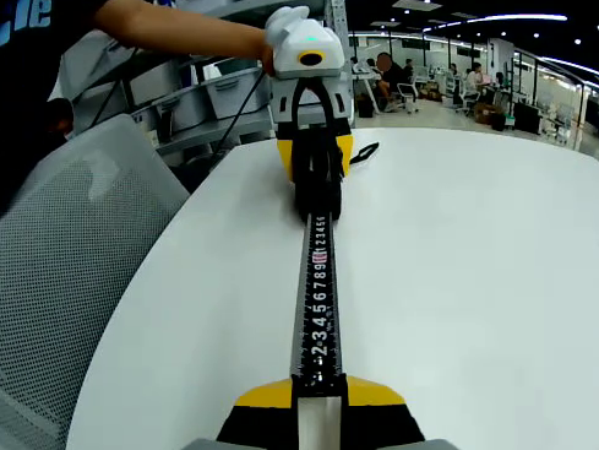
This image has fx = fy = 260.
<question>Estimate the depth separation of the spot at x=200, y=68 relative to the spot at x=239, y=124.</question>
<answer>134.6 centimeters.</answer>
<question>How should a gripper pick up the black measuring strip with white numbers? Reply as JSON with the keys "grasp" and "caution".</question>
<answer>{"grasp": "close the jaws gently on its two long edges", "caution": "wait until the other device is clear of it, and avoid bending it"}</answer>
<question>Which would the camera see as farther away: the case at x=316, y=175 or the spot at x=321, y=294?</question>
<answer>The case at x=316, y=175.</answer>
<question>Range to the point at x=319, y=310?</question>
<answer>15.5 centimeters.</answer>
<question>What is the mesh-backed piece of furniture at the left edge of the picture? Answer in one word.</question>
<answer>Chair</answer>
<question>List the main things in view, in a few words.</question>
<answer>White table, black numbered strip, two yellow-and-black grippers, mesh chair, shelves with bins, people in an office</answer>
